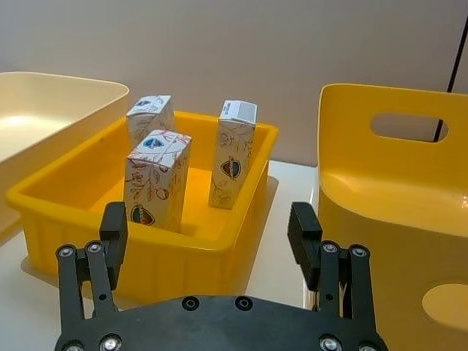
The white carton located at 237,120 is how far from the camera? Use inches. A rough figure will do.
15in.
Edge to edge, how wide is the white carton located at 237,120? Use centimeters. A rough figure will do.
3cm.
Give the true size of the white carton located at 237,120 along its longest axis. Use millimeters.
111mm.
